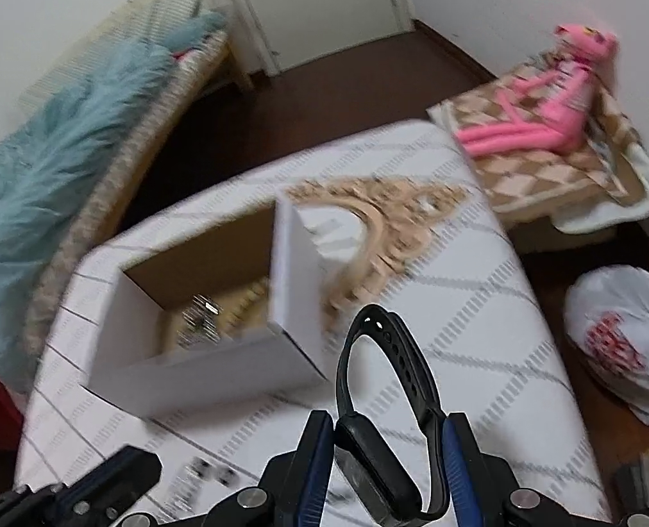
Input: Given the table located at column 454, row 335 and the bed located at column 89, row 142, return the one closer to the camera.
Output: the table
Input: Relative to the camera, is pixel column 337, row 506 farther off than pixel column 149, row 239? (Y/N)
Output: N
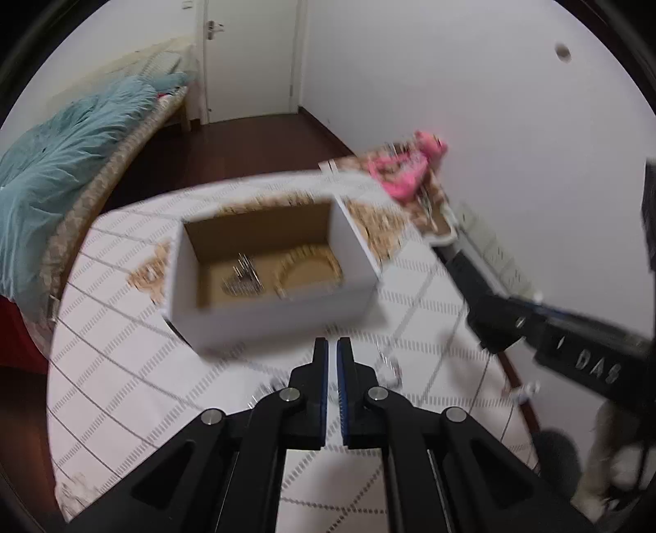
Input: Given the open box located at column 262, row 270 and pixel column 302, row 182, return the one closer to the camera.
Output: the open box located at column 262, row 270
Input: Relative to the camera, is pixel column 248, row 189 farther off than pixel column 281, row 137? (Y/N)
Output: N
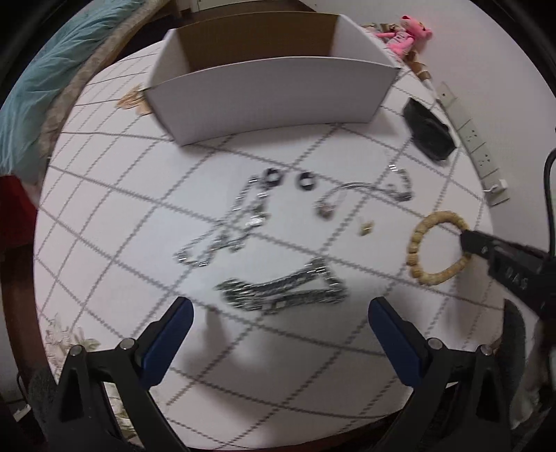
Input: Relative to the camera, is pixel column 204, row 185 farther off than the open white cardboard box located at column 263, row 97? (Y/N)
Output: Y
